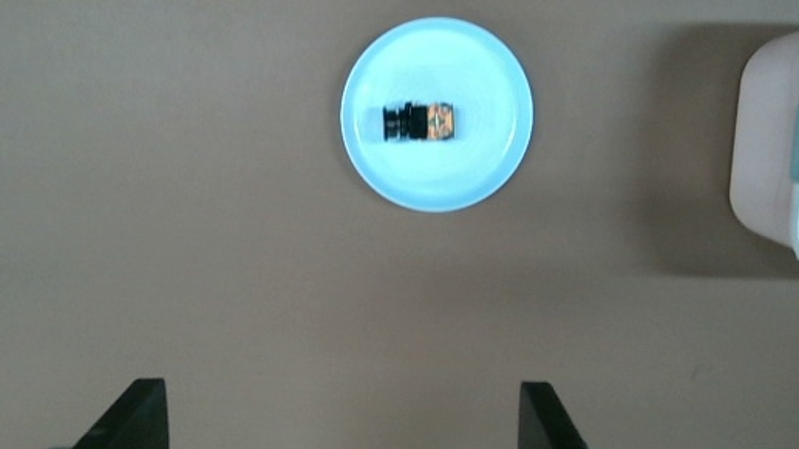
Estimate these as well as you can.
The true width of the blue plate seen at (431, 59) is 0.187m.
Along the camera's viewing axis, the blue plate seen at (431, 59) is 0.584m out.
